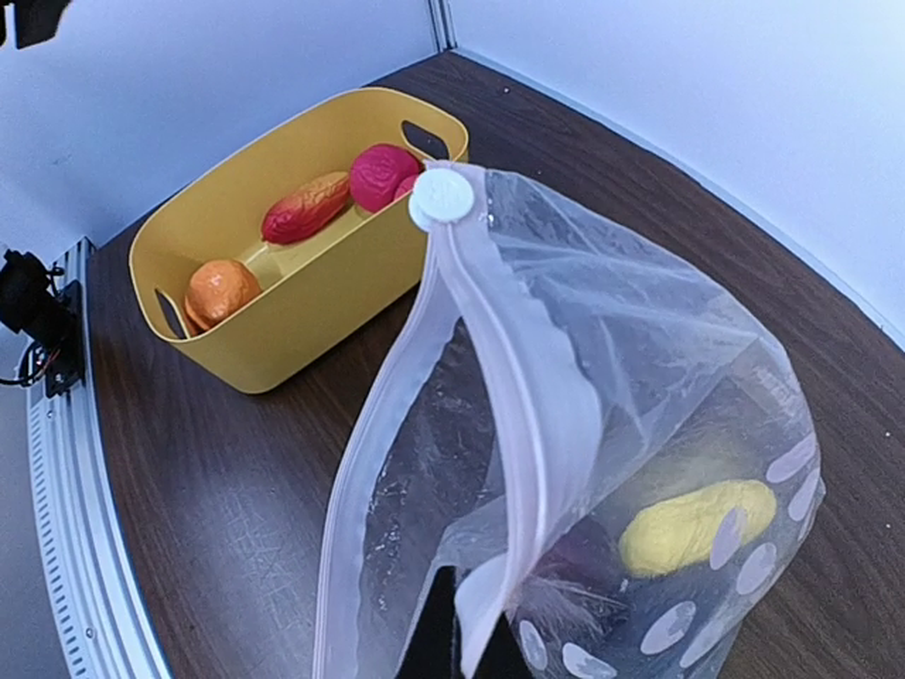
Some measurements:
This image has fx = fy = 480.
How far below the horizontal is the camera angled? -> 56°.
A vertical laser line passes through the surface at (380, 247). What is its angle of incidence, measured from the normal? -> 85°.
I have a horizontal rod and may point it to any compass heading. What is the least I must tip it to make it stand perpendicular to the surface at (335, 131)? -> 11°.
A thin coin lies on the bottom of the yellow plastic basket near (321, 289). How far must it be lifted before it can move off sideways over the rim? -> 11.2 cm.
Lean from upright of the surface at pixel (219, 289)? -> 75°.
